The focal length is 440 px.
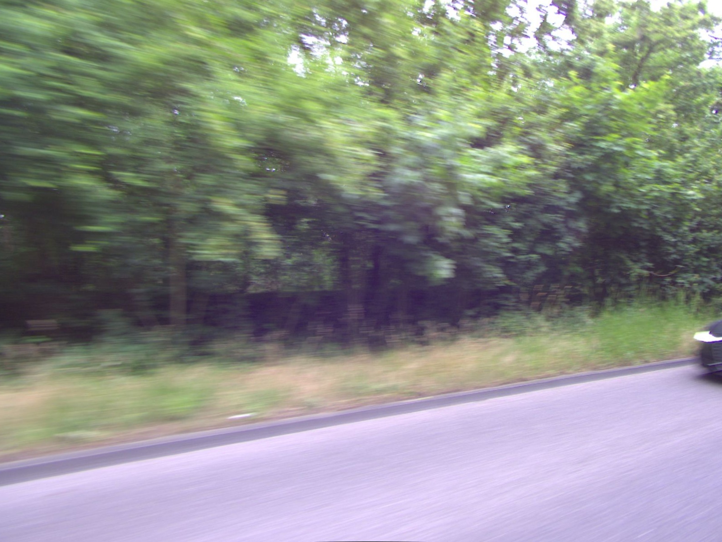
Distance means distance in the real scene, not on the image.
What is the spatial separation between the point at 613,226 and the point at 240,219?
895 cm

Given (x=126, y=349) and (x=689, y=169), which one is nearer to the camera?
(x=126, y=349)

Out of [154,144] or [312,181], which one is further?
[312,181]

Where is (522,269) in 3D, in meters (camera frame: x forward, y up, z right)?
(10.42, 0.03, 3.82)

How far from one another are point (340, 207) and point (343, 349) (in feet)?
7.25

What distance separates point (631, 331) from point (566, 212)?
9.23 feet

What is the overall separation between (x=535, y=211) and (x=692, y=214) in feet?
17.7

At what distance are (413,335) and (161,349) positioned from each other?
14.5 feet

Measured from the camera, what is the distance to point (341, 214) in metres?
7.00

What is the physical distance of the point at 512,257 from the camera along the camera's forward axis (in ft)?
31.4

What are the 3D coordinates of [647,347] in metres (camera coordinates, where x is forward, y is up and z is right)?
(7.84, -1.32, 5.14)

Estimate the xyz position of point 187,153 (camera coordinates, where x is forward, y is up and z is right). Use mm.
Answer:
(7143, 1788, -2746)

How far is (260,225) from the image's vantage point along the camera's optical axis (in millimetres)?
4953

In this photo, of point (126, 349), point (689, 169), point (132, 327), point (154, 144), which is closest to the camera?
point (154, 144)

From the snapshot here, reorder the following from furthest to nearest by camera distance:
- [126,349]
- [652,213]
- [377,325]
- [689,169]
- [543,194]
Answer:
[689,169] > [652,213] > [543,194] > [377,325] > [126,349]

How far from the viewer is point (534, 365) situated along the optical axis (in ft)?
21.1

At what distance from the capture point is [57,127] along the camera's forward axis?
471 centimetres

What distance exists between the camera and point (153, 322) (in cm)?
672

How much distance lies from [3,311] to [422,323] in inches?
268

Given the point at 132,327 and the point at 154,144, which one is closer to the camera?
the point at 154,144

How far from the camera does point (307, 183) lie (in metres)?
6.18

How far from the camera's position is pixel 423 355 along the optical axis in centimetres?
660

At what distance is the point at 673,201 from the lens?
31.8 ft
